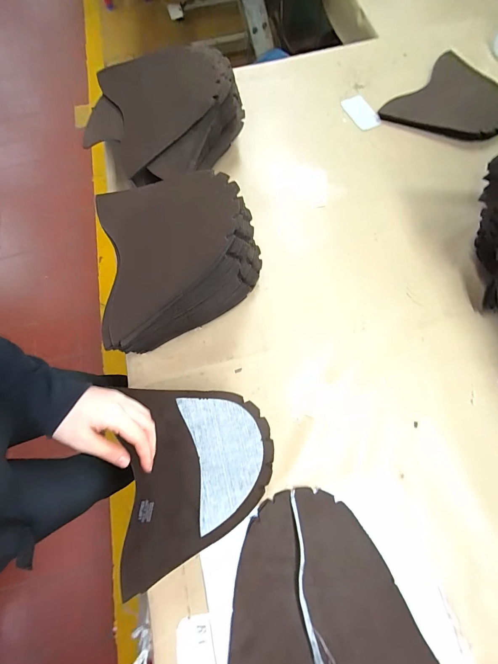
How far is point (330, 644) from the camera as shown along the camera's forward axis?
1.272 feet

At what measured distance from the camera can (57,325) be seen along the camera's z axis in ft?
4.77

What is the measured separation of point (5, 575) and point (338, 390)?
1351 millimetres

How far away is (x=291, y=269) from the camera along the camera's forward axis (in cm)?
59.0

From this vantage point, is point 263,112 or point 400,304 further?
point 263,112

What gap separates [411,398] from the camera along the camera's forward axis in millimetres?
492

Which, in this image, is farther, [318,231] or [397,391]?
[318,231]

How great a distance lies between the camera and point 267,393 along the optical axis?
51.1 cm

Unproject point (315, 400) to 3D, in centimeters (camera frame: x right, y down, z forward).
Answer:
(10.6, 10.9, 50.0)

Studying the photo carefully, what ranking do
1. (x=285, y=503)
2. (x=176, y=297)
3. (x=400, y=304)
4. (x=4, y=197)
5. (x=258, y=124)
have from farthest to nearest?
1. (x=4, y=197)
2. (x=258, y=124)
3. (x=400, y=304)
4. (x=285, y=503)
5. (x=176, y=297)

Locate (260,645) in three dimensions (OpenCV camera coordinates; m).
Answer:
(0.015, 0.398, 0.398)

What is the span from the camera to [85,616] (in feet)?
3.91

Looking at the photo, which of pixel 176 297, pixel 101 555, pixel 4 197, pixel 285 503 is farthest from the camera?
pixel 4 197

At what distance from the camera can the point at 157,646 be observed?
0.41 m

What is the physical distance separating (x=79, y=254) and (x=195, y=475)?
1359 mm

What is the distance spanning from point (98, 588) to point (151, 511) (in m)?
1.19

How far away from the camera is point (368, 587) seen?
417mm

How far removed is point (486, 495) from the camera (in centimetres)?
44.7

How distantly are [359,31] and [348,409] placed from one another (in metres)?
1.05

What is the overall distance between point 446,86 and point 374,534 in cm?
87.3

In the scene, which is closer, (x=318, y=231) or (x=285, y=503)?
(x=285, y=503)

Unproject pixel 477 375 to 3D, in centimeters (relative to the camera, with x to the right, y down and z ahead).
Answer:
(36.0, 6.9, 49.4)
